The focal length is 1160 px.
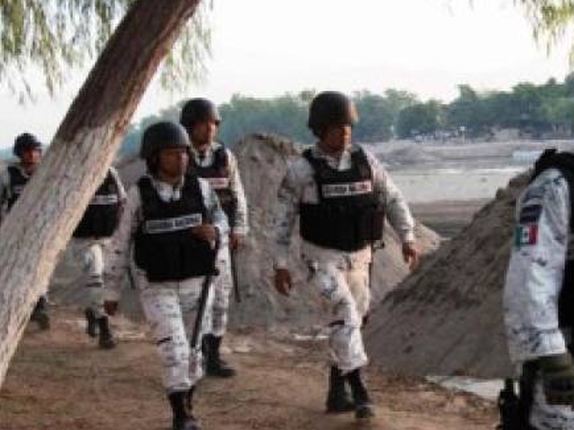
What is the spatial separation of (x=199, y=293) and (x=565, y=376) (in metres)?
3.81

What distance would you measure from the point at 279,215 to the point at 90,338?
496 cm

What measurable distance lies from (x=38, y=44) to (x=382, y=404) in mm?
4189

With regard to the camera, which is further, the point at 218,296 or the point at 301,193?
the point at 218,296

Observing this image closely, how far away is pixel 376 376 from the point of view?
1035 centimetres

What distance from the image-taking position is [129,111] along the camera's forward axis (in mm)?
5750

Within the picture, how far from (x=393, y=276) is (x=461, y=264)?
4361 millimetres

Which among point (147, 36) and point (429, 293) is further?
point (429, 293)

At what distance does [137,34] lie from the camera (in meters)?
5.57

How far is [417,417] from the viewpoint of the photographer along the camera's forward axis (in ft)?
26.4

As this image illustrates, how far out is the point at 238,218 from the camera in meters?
9.33

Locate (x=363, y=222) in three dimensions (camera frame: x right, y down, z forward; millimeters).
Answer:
(489, 47, 7389)

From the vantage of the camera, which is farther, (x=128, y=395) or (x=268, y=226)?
(x=268, y=226)

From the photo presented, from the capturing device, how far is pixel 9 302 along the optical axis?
5.52 m

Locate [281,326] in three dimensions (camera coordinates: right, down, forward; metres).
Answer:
(-0.06, 1.31, 13.64)

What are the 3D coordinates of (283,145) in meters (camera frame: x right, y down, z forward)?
(-0.05, -1.04, 17.57)

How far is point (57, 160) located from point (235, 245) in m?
3.53

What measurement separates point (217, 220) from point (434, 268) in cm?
491

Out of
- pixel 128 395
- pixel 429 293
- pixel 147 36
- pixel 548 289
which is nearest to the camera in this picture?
pixel 548 289

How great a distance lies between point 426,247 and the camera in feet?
57.4

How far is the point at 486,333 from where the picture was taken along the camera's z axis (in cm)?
1031

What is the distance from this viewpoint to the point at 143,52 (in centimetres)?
559

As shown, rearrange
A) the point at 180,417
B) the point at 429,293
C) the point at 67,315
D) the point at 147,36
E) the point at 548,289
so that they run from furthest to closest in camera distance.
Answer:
the point at 67,315, the point at 429,293, the point at 180,417, the point at 147,36, the point at 548,289
